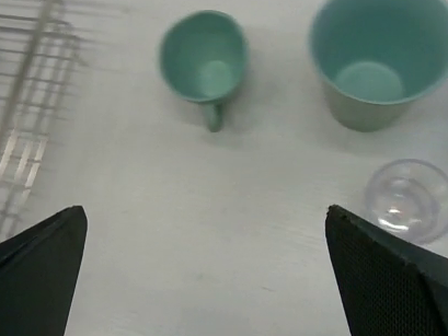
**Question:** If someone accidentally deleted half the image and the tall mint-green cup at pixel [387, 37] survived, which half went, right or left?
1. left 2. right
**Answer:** 1

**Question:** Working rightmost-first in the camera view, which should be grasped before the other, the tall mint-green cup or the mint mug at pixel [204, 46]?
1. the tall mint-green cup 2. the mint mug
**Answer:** 1

